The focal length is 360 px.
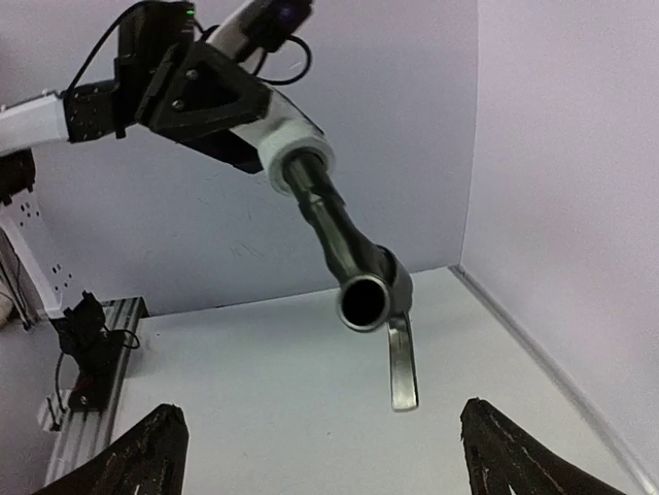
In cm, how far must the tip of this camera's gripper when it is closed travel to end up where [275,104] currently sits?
15.5

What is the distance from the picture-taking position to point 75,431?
0.410 m

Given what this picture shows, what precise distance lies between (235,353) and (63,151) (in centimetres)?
49.7

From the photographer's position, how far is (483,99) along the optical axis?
0.630 meters

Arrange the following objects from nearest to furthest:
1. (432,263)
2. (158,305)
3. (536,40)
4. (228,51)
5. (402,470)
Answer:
(228,51) → (402,470) → (536,40) → (158,305) → (432,263)

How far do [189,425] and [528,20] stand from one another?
84.4 centimetres

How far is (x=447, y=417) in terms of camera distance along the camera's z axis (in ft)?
1.483

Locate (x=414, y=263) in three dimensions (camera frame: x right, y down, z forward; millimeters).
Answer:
(214, 35, 803)

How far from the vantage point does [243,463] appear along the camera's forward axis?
404mm

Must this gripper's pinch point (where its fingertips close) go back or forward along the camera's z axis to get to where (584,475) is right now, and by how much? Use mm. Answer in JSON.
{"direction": "back", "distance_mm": 46}

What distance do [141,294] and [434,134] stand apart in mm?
698

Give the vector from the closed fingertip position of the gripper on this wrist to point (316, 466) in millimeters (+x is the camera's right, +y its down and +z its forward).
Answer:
(-9, 230, 306)

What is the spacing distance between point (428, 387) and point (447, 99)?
0.538 meters

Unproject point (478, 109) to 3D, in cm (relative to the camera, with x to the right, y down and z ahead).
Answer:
(32.5, -28.8, 65.3)

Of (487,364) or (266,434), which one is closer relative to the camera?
(266,434)

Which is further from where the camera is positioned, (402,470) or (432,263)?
(432,263)

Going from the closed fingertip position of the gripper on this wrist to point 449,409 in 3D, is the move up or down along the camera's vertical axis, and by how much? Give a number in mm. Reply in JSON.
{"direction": "down", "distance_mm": 186}

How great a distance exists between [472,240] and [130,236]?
738 mm

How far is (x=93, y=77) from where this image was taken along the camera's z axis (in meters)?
0.483

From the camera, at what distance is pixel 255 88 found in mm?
171

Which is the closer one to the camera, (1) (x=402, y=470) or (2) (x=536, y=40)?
(1) (x=402, y=470)

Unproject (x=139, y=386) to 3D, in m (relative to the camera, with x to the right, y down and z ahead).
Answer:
(-0.310, 0.234, 0.518)

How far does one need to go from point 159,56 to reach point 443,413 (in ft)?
1.812

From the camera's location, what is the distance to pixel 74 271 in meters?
0.636

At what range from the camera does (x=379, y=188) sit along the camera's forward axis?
27.49 inches

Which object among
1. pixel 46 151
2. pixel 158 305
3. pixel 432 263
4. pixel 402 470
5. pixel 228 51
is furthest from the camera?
pixel 432 263

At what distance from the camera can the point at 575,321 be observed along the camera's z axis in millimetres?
477
